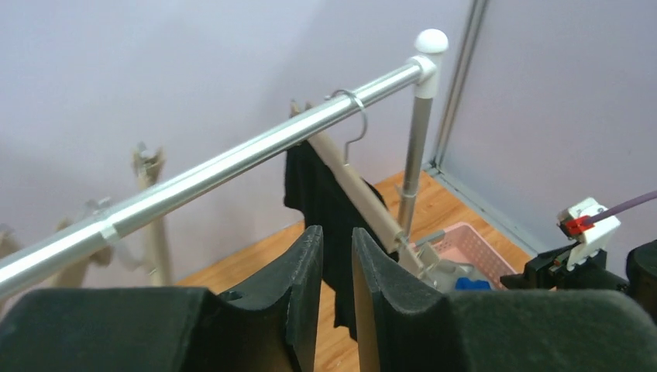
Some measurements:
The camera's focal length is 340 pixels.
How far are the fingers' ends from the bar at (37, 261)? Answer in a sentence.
The distance separating the bar at (37, 261) from the fingertips is 0.154 m.
